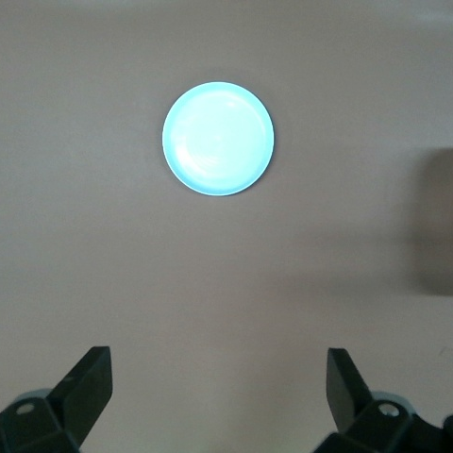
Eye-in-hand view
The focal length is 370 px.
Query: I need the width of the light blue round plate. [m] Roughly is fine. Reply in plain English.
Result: It measures about 0.18 metres.
